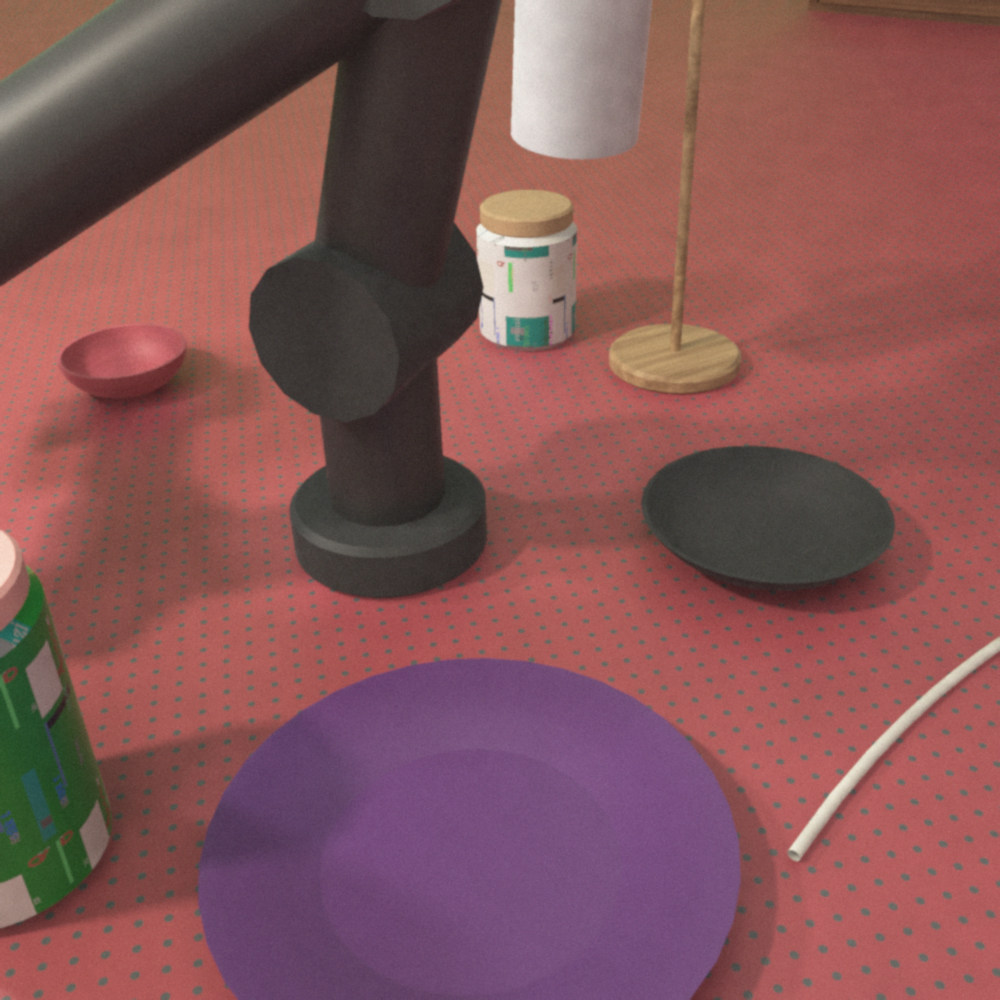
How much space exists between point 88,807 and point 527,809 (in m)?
0.186

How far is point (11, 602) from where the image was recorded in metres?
0.408

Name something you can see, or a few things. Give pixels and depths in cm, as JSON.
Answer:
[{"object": "jar", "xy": [527, 269], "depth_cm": 85.5}, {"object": "plate", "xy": [470, 845], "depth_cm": 48.4}]

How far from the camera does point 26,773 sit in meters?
0.427

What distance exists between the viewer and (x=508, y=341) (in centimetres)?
89.1

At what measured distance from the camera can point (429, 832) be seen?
1.608ft

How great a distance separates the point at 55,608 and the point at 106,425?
0.702 feet

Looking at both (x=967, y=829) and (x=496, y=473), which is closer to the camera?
(x=967, y=829)

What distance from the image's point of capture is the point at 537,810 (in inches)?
19.64

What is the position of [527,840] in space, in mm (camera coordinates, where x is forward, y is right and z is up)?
(485, 12, -146)

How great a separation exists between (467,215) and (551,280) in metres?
0.342

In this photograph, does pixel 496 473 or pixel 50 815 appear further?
pixel 496 473

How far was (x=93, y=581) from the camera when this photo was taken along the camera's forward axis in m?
0.655

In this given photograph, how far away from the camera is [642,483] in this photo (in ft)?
2.396

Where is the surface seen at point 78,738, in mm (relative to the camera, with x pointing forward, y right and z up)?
(457, -171, -97)

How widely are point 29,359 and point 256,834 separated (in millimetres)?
569

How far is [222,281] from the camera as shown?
1037mm
